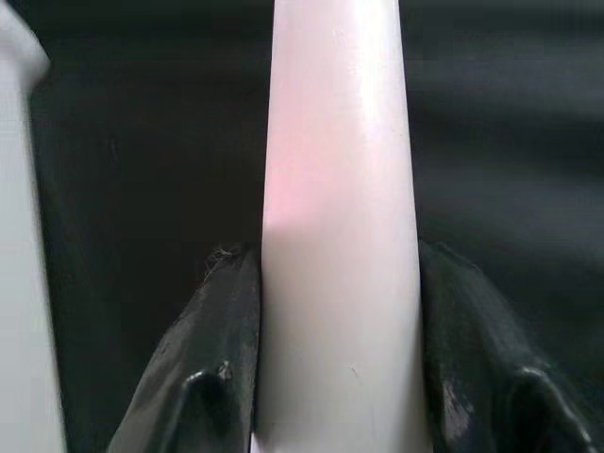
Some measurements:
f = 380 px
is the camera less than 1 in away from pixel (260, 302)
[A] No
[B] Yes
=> A
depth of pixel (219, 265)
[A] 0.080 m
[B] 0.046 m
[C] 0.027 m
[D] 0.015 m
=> A
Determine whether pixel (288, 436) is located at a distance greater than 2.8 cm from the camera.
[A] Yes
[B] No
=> A
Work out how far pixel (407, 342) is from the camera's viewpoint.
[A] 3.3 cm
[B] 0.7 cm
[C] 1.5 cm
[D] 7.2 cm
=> D
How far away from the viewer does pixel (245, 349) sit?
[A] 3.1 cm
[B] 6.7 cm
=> B
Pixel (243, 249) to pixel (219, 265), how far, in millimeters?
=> 8 mm
